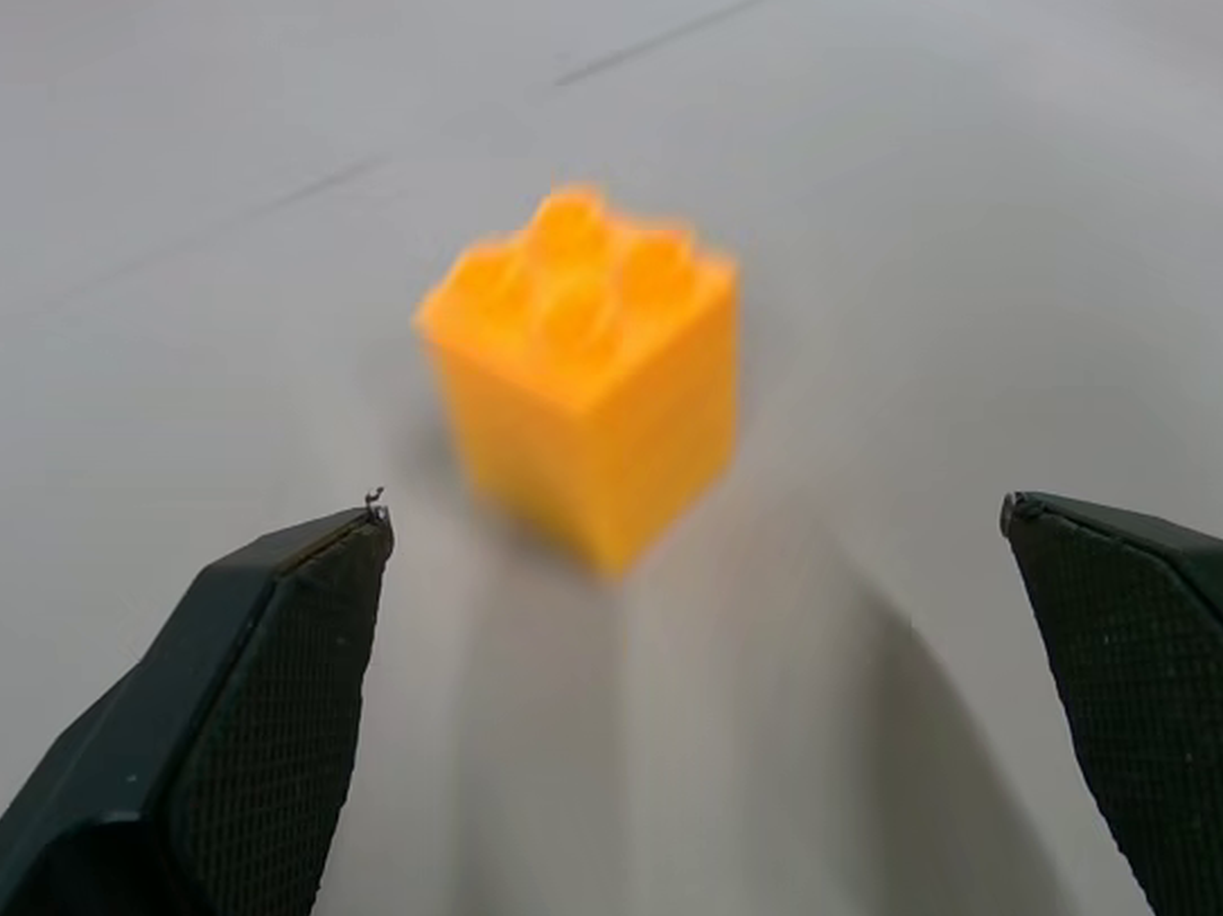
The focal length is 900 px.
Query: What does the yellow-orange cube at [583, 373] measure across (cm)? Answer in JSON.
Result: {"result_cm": 5.0}
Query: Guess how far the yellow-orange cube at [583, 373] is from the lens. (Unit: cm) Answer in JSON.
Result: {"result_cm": 10.9}
